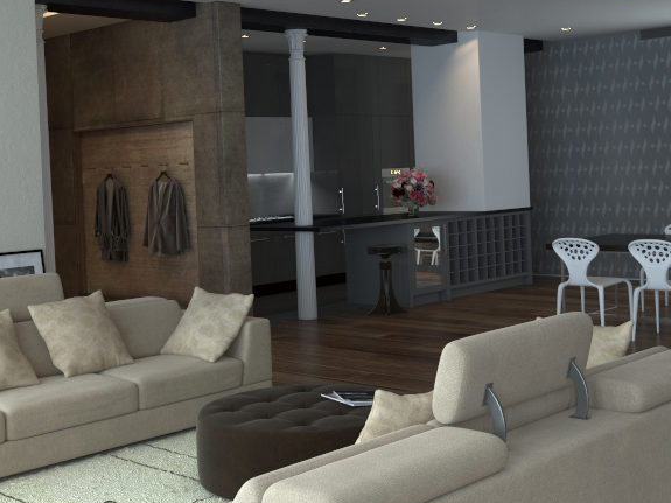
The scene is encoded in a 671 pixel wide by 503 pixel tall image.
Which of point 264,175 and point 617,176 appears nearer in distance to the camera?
point 617,176

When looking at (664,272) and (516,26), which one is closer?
(664,272)

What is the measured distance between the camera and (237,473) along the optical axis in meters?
4.64

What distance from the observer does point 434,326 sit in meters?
9.66

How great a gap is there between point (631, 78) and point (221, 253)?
601 centimetres

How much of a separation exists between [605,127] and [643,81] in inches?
29.3

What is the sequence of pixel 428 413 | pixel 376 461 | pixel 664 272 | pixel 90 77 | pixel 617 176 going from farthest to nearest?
1. pixel 617 176
2. pixel 90 77
3. pixel 664 272
4. pixel 428 413
5. pixel 376 461

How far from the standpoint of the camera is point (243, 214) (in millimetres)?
9146

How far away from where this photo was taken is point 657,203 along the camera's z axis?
12325 mm

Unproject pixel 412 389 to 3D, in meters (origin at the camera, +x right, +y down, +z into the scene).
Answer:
(0.51, 0.91, 7.00)

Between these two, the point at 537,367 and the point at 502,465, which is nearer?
the point at 502,465

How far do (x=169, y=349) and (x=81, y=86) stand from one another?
486cm

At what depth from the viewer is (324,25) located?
10.3m

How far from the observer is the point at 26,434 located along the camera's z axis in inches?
205

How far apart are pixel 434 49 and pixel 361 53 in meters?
1.61

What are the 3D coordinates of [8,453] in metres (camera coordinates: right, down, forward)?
(-1.61, 0.99, 5.15)

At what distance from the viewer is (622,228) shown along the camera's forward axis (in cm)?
1267

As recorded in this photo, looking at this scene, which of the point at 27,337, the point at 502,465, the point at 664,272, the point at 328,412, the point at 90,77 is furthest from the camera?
the point at 90,77

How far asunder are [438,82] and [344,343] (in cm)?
439

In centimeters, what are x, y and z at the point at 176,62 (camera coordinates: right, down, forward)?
(-145, -172, 930)

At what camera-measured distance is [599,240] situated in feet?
31.2

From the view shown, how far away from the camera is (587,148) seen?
12.9m

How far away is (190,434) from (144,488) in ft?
3.16
